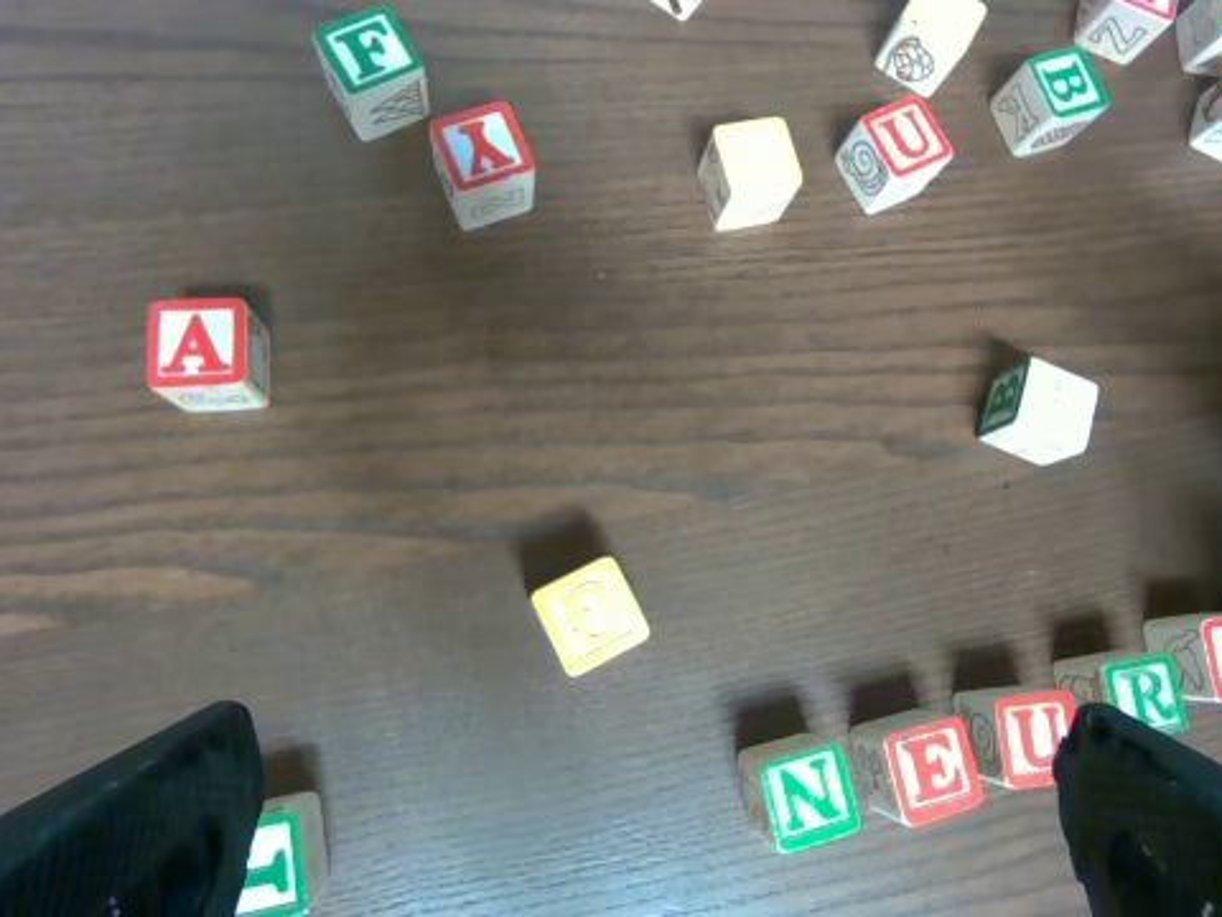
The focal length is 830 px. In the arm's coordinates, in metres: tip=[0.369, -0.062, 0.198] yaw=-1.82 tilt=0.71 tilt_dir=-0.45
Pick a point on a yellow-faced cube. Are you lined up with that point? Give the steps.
Yellow-faced cube: at (591, 620)
Where the gripper would land, going straight down: (544, 690)
Gap right in the picture ~ 0.013 m
Gap up in the picture ~ 0.024 m
Picture right, in the arm's axes = (cos(yaw), sin(yaw)) = (cos(-1.82), sin(-1.82)) = (-0.247, -0.969)
Picture up, in the arm's axes = (-sin(yaw), cos(yaw)) = (0.969, -0.247)
Move = gap right * picture right + gap up * picture up = 0.013 * (-0.247, -0.969) + 0.024 * (0.969, -0.247) = (0.020, -0.019) m
New position = tip + move = (0.369, -0.062) + (0.020, -0.019) = (0.389, -0.081) m
Distance to move = sqrt(0.020**2 + (-0.019)**2) = 0.028 m
Lined up (within 0.02 m)? 0.028 >= 0.02, so no
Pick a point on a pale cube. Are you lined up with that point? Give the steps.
Pale cube: at (1045, 398)
Where the gripper would land, going straight down: (544, 690)
Gap right in the picture ~ 0.182 m
Gap up in the picture ~ 0.110 m
Picture right, in the arm's axes = (cos(yaw), sin(yaw)) = (cos(-1.82), sin(-1.82)) = (-0.247, -0.969)
Picture up, in the arm's axes = (-sin(yaw), cos(yaw)) = (0.969, -0.247)
Move = gap right * picture right + gap up * picture up = 0.182 * (-0.247, -0.969) + 0.110 * (0.969, -0.247) = (0.062, -0.204) m
New position = tip + move = (0.369, -0.062) + (0.062, -0.204) = (0.431, -0.266) m
Distance to move = sqrt(0.062**2 + (-0.204)**2) = 0.213 m
Lined up (within 0.02 m)? 0.213 >= 0.02, so no
